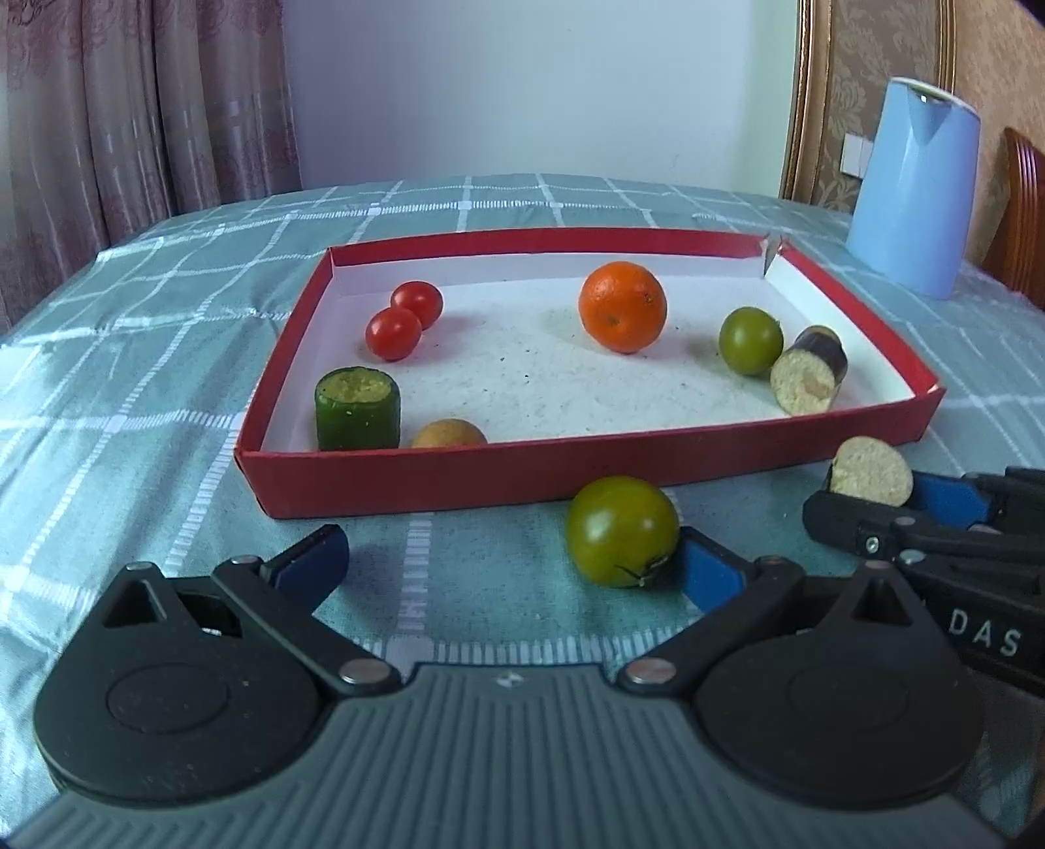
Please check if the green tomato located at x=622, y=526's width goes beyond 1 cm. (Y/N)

Y

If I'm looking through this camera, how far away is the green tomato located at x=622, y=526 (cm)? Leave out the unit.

12.7

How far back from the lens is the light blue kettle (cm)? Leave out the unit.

35.3

